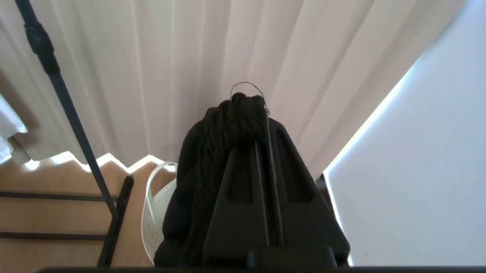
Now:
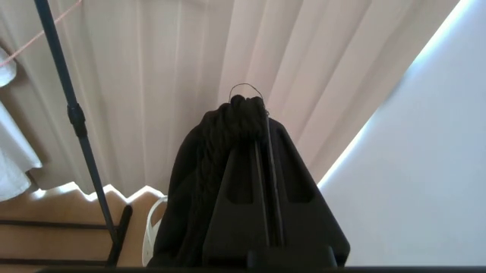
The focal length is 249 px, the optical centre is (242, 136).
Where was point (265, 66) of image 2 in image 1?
out of view
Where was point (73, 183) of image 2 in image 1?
[68, 152]
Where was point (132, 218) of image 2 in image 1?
[133, 189]
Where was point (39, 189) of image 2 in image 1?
[31, 160]
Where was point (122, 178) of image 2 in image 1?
[121, 146]
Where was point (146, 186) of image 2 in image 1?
[149, 155]
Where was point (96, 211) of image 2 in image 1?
[93, 182]
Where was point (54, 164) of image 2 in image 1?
[44, 130]
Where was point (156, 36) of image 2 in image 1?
out of view
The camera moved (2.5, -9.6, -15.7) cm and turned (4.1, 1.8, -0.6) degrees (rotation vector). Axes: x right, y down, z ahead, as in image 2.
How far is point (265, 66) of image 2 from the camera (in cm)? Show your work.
Same point in image 1: out of view, so can't triangulate
Depth by eye ≈ 84.1 cm
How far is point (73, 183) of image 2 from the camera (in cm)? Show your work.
Same point in image 1: (68, 152)
Lens distortion: small
Without the rotation = (68, 152) rotated by (-4.1, -1.8, 0.6) degrees = (55, 169)
Parallax in x = 55 - 73 = -18 px
Pixels from centre = 55 - 242 = -187 px
Depth = (focal length × move right - pixels from centre × move ahead) / parallax = (249 × 2.5 - (-187) × (-15.7)) / (-18) = (622.5 - 2935.9) / (-18) = -2313.4 / (-18) = 128.5 cm
